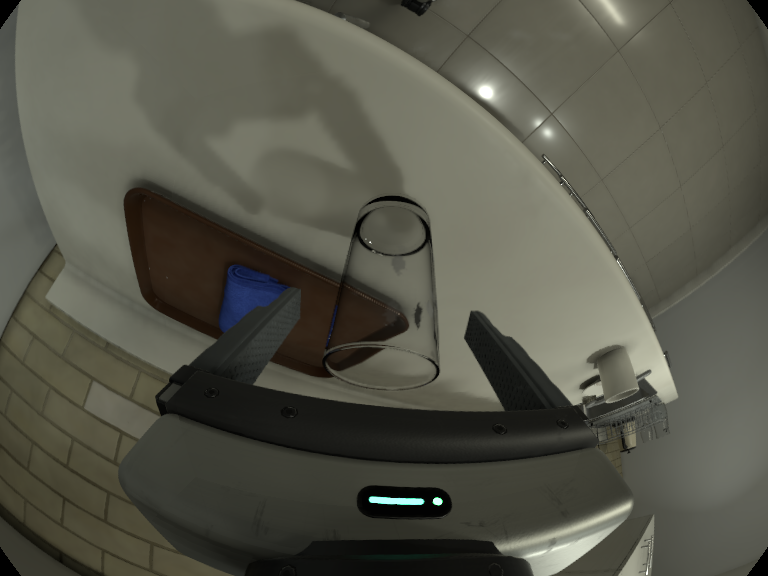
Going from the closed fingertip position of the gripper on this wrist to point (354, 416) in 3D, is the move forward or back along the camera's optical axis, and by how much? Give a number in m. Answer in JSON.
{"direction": "back", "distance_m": 0.138}

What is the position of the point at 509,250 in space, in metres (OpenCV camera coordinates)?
(0.129, -0.039, 0.266)

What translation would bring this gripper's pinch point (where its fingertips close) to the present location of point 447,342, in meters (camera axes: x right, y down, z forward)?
(0.098, 0.065, 0.216)

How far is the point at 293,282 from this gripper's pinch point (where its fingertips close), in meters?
0.168

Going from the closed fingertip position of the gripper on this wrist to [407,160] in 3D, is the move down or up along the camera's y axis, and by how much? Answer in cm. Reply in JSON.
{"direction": "up", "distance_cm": 12.0}

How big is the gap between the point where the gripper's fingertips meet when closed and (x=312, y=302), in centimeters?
18.0

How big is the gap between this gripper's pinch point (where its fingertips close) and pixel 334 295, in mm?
151

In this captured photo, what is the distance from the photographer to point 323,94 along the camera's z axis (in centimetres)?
16.3

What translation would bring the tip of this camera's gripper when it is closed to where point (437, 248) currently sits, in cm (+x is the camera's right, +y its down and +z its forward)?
(5.3, -6.0, 6.7)

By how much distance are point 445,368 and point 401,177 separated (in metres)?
0.390

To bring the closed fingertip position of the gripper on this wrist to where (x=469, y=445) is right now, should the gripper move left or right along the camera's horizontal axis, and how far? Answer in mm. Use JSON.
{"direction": "right", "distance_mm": 21}

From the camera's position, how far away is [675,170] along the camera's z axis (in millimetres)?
800

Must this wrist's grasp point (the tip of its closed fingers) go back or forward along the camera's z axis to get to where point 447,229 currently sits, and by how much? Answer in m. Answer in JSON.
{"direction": "forward", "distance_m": 0.047}

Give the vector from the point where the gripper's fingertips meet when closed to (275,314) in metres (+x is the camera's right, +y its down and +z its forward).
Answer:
(-0.063, -0.005, -0.057)

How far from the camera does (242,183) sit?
0.225m

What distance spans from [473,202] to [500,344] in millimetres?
132

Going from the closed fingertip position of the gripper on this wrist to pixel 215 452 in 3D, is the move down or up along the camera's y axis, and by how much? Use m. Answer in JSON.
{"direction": "down", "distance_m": 0.016}

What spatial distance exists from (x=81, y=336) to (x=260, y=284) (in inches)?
20.44

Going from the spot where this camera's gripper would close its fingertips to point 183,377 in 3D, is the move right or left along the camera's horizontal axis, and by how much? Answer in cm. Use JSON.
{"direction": "left", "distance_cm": 7.3}

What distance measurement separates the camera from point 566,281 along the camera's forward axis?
0.292m
